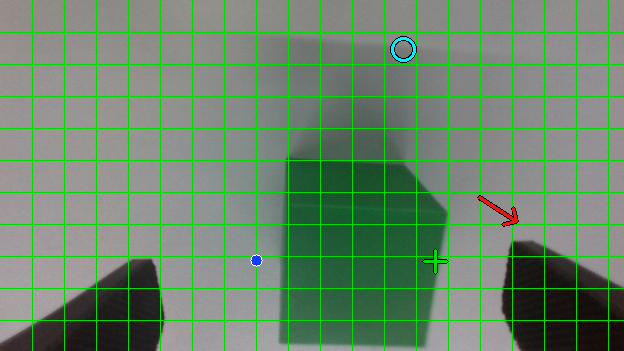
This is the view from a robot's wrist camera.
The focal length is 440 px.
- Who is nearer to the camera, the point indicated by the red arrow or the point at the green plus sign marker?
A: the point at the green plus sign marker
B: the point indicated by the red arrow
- A: the point at the green plus sign marker
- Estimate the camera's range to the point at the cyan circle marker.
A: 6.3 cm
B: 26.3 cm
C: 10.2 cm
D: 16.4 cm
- D: 16.4 cm
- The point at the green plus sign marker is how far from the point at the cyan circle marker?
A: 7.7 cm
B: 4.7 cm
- A: 7.7 cm
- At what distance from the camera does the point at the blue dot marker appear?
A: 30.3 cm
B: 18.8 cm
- B: 18.8 cm
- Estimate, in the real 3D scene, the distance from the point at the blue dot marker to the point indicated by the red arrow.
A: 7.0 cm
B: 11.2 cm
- B: 11.2 cm
